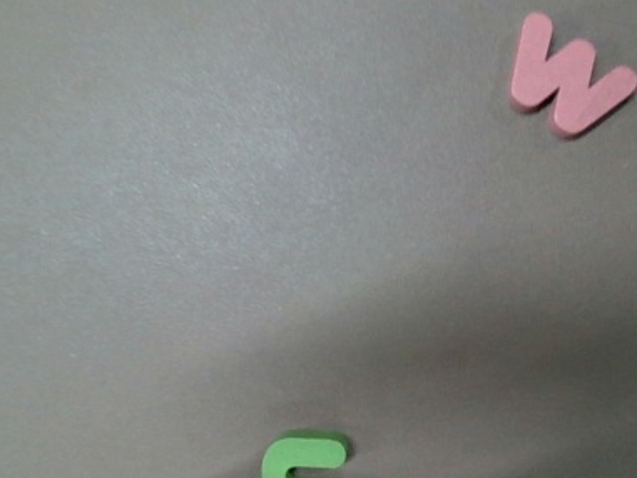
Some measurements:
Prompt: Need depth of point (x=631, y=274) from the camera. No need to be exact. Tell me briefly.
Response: Estimated at 181 mm.

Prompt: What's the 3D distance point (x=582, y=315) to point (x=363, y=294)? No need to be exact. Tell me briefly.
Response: About 64 mm, straight-line.

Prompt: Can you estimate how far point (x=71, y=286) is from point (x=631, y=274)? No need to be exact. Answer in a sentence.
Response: They're about 164 mm apart.

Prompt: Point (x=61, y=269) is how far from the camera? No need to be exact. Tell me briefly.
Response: Approximately 196 mm.

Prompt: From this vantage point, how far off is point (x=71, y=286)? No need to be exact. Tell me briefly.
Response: Around 196 mm.

